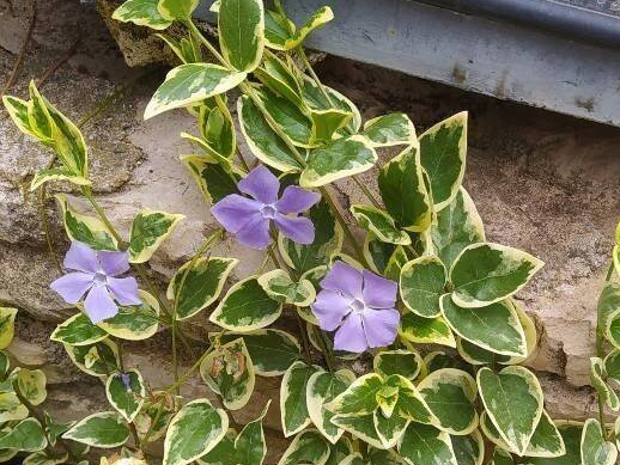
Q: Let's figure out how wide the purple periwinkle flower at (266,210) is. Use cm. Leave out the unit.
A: 4.5
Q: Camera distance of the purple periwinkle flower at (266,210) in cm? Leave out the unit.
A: 49.1
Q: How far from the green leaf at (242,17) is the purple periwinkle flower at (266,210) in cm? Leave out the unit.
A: 8.5
